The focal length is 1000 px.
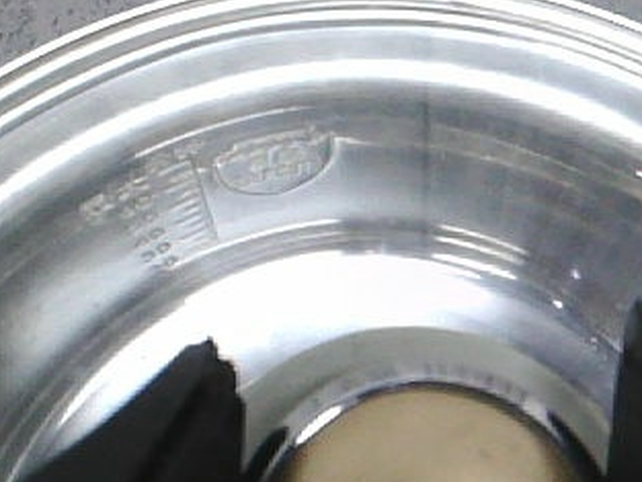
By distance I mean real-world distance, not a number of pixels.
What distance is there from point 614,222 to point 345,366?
0.10 meters

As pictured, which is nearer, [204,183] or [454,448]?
[454,448]

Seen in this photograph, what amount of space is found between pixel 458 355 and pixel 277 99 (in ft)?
0.23

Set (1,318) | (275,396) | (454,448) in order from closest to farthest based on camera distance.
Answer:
(454,448) < (275,396) < (1,318)

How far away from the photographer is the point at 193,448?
10.2 centimetres

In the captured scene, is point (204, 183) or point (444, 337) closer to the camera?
point (444, 337)

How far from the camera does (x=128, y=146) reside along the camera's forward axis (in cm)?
20.3

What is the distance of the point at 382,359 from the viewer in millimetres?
113

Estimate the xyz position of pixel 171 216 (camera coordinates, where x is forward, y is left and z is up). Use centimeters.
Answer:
(21.1, 3.0, 0.5)

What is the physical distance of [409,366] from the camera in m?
0.11

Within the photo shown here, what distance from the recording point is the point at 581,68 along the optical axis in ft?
0.67

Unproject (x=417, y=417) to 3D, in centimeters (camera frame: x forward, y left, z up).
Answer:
(10.7, -1.0, -1.9)

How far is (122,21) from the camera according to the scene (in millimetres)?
204

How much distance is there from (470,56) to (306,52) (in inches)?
1.33

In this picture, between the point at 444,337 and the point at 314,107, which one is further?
the point at 314,107

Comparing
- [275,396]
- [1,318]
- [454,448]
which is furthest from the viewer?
[1,318]

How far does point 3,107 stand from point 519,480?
0.429ft

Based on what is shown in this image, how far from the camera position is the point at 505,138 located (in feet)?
0.69

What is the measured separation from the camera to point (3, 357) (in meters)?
0.20

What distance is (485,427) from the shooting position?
0.349 ft

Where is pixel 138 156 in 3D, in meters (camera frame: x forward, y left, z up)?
(0.204, 0.036, 0.017)

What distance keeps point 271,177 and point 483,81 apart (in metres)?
0.05

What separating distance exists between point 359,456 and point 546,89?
12.1 cm
